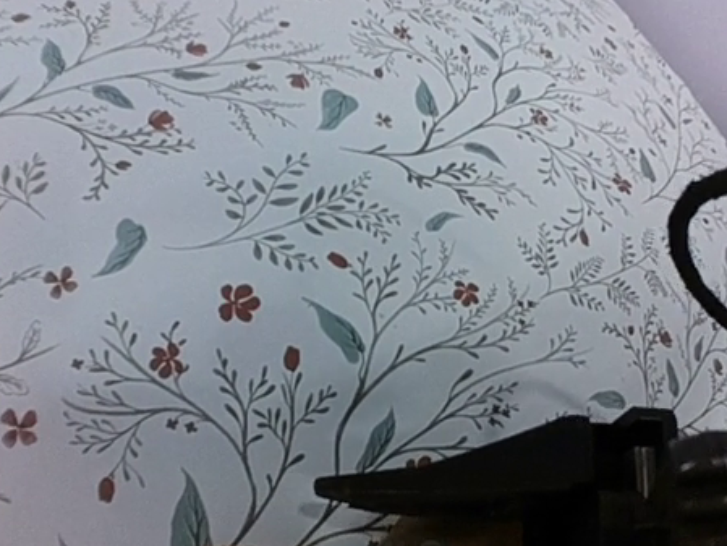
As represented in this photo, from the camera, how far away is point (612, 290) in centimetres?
29.4

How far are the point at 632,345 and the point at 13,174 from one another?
315mm

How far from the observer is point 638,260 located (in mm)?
318

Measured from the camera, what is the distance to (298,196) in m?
0.24

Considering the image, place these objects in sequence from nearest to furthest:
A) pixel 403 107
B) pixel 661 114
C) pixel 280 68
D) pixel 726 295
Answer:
pixel 280 68 → pixel 403 107 → pixel 726 295 → pixel 661 114

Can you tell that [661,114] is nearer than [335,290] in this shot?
No

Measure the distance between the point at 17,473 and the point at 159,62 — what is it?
19.3 centimetres

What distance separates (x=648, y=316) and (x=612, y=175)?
109mm

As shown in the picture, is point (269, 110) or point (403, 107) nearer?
point (269, 110)

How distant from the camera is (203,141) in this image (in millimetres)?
235

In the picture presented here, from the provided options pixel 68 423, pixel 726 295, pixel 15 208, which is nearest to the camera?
pixel 68 423

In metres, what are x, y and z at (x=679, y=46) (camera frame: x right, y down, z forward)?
(0.368, -0.273, 0.542)

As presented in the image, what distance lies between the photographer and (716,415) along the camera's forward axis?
0.28 metres

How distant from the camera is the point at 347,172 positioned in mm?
257

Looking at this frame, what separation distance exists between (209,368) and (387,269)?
0.295 feet

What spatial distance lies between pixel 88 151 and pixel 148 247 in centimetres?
5.3

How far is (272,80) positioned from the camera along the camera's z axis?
26.8 centimetres

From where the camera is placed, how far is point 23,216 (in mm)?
187

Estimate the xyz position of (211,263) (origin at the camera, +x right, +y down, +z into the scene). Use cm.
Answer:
(-5.9, -0.4, 21.0)

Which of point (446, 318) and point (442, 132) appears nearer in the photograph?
point (446, 318)

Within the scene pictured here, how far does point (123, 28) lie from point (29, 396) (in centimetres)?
18.6

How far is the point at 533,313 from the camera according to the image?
262 mm

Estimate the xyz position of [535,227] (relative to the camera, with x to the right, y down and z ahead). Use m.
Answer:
(0.094, -0.025, 0.292)
